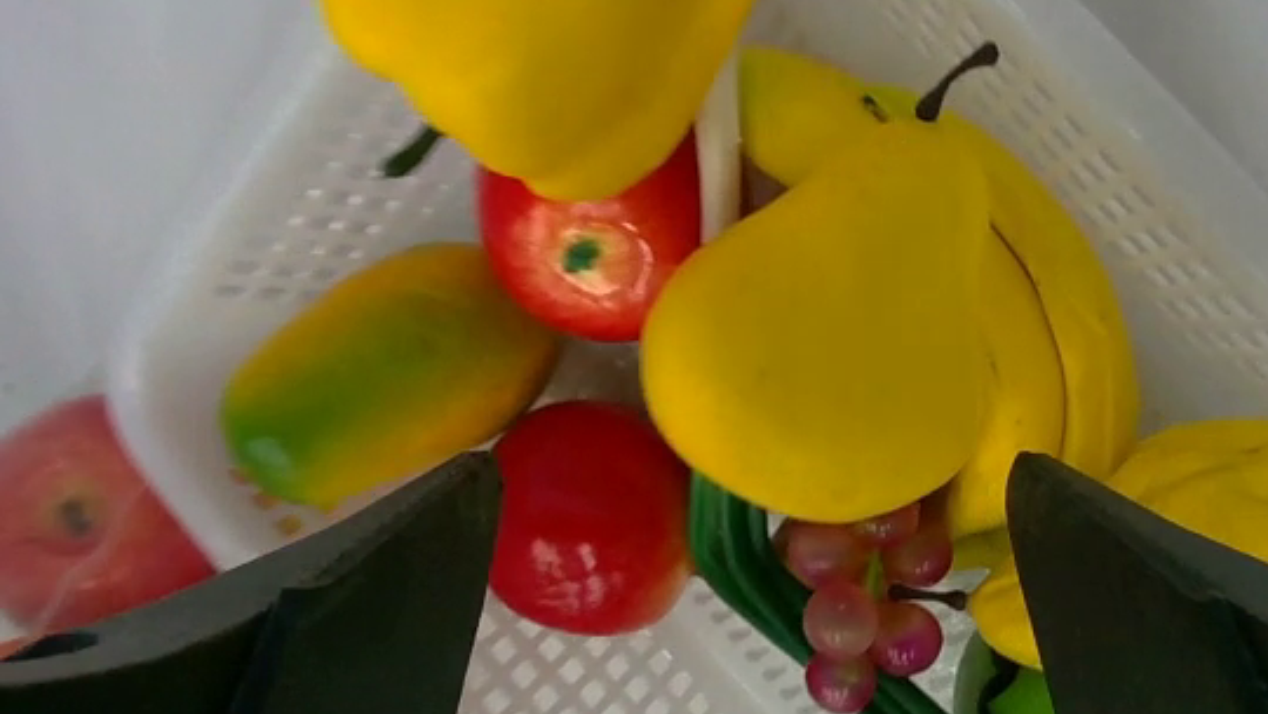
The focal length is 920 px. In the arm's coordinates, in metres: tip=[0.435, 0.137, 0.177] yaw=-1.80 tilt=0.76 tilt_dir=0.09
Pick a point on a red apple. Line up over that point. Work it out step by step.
Red apple: at (592, 534)
Spot straight below the gripper: (806, 424)
Offset right in the image ≈ -0.078 m
Offset up in the image ≈ -0.050 m
Image right, in the arm's axes = (cos(yaw), sin(yaw)) = (cos(-1.80), sin(-1.80)) = (-0.227, -0.974)
Image up, in the arm's axes = (-sin(yaw), cos(yaw)) = (0.974, -0.227)
Move = offset right × image right + offset up × image up = -0.078 × (-0.227, -0.974) + (-0.050) × (0.974, -0.227) = (-0.031, 0.087) m
Goal = tip + move = (0.435, 0.137) + (-0.031, 0.087) = (0.404, 0.224) m
Distance to move = √((-0.031)² + 0.087²) = 0.092 m
Already lined up (within 0.02 m)? 0.092 ≥ 0.02, so no
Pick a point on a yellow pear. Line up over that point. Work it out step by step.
Yellow pear: at (815, 379)
Spot straight below the gripper: (806, 424)
Offset right in the image ≈ 0.003 m
Offset up in the image ≈ 0.010 m
Image right, in the arm's axes = (cos(yaw), sin(yaw)) = (cos(-1.80), sin(-1.80)) = (-0.227, -0.974)
Image up, in the arm's axes = (-sin(yaw), cos(yaw)) = (0.974, -0.227)
Move = offset right × image right + offset up × image up = 0.003 × (-0.227, -0.974) + 0.010 × (0.974, -0.227) = (0.009, -0.005) m
Goal = tip + move = (0.435, 0.137) + (0.009, -0.005) = (0.444, 0.132) m
Distance to move = √(0.009² + (-0.005)²) = 0.010 m
Already lined up (within 0.02 m)? 0.010 < 0.02, so yes
